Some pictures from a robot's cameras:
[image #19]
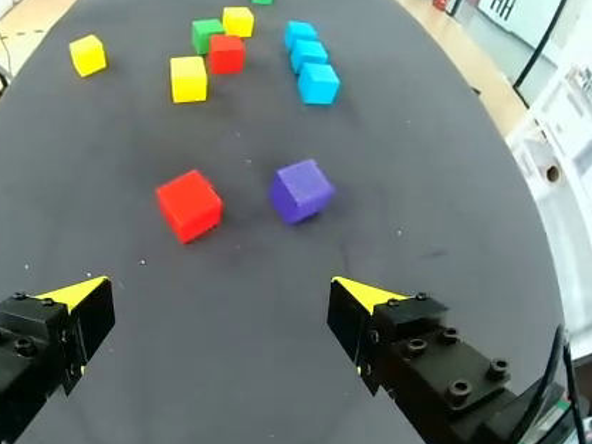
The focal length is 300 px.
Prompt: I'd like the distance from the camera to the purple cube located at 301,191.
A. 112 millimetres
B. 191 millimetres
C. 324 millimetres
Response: B

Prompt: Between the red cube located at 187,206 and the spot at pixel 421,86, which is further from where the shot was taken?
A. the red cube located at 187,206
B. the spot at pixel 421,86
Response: B

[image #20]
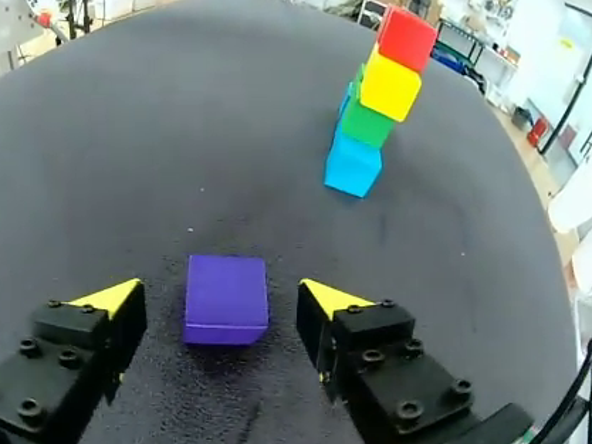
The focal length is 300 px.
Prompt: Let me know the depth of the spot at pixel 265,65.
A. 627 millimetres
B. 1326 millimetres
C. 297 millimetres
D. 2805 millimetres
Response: C

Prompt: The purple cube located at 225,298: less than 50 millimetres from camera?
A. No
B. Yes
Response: A

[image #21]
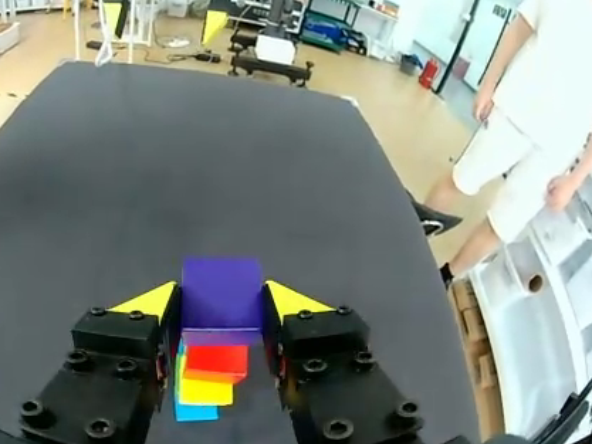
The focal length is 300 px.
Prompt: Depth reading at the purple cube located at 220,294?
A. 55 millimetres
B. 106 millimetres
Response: B

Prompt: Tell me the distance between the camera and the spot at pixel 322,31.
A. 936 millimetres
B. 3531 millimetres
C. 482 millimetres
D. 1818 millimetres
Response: B

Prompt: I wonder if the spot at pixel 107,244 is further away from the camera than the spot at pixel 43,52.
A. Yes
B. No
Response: B

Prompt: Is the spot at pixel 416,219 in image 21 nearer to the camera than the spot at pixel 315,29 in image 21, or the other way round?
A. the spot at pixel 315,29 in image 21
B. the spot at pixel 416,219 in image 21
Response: B

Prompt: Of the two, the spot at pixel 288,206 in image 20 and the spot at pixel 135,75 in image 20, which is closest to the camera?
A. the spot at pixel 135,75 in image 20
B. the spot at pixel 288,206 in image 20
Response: B

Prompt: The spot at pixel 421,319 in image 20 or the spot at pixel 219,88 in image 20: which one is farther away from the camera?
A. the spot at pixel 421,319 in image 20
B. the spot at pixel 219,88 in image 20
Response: B

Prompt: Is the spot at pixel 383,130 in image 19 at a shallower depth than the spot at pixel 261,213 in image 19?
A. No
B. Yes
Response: A

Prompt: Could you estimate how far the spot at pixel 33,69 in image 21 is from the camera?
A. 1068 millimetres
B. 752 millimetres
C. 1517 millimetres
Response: C

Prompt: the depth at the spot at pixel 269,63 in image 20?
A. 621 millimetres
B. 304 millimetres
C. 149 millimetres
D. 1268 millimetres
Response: B

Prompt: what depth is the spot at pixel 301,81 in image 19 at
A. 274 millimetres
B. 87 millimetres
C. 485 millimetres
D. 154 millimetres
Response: A

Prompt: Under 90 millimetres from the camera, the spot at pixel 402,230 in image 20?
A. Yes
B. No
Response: B

